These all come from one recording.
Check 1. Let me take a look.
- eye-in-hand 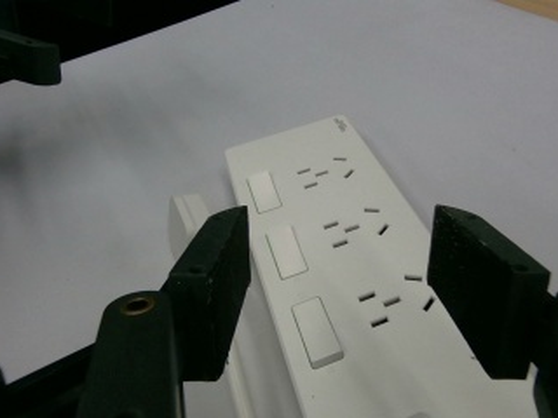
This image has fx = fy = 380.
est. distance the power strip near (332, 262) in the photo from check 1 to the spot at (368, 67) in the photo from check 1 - 0.22 m
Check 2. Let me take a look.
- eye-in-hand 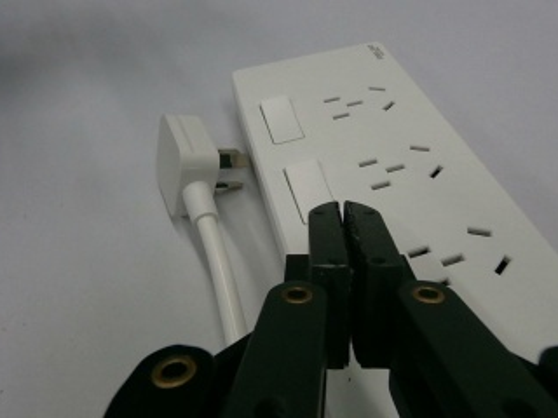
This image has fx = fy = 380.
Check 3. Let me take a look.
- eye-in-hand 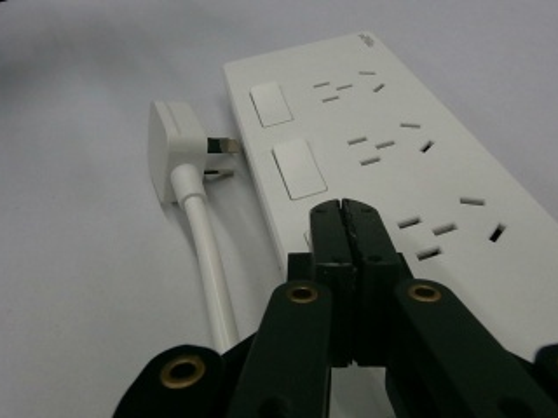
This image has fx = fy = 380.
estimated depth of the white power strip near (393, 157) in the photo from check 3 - 0.14 m
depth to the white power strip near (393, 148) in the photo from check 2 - 0.15 m
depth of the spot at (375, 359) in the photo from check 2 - 0.07 m
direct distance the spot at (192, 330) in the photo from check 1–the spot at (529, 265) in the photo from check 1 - 0.06 m
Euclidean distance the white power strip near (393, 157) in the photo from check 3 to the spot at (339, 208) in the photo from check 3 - 0.05 m
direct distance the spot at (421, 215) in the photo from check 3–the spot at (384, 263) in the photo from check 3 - 0.05 m
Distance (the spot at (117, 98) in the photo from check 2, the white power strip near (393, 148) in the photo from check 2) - 0.17 m
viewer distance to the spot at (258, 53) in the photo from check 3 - 0.25 m
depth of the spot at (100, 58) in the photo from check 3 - 0.28 m
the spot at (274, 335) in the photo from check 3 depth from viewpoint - 0.06 m
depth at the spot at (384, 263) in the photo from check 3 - 0.07 m
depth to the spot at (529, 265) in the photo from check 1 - 0.07 m
